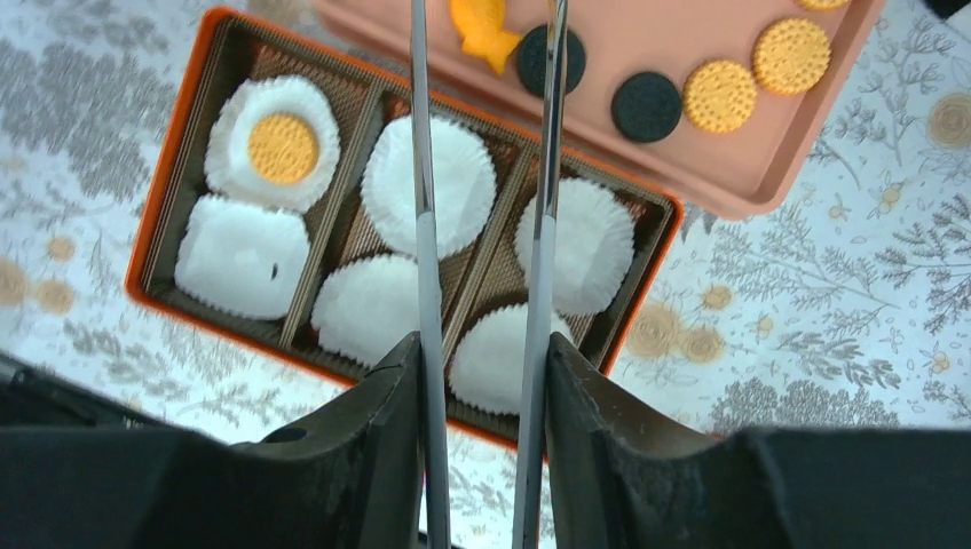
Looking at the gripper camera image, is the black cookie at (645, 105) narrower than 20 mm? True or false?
false
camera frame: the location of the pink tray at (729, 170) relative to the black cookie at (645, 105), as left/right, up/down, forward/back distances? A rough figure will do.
66 mm to the right, then 39 mm down, then 19 mm forward
